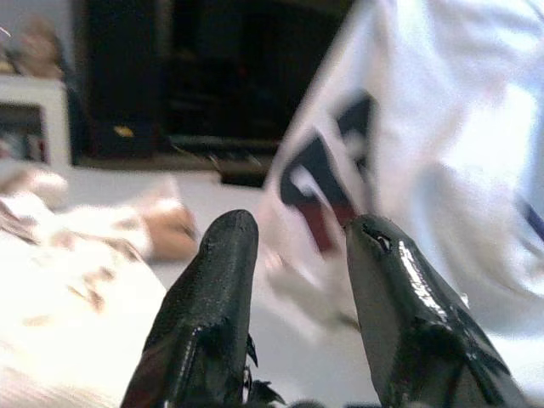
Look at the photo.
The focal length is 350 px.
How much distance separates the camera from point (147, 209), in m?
0.497 m.
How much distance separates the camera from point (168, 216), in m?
0.478 m.
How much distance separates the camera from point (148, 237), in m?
0.438 m.
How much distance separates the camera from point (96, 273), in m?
0.350 m.
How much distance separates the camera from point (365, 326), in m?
0.081 m.
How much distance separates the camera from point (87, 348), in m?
0.269 m.
